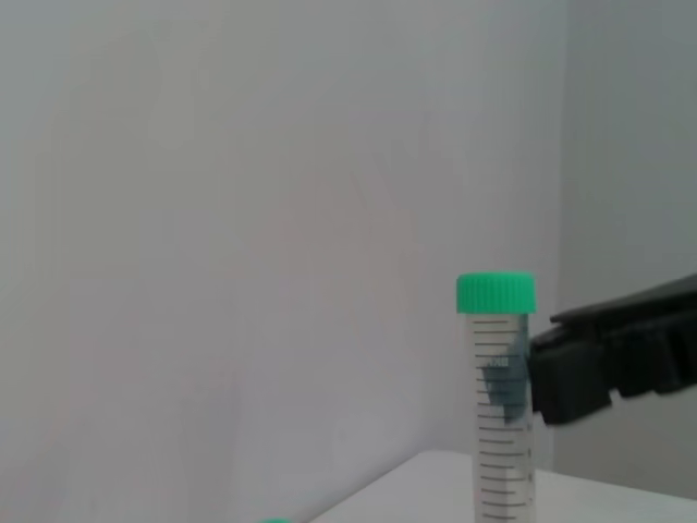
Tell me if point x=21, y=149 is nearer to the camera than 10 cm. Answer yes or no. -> No.
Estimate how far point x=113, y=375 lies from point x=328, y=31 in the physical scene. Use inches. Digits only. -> 11.1
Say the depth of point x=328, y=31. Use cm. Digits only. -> 48.3
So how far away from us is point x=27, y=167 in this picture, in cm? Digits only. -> 32.4
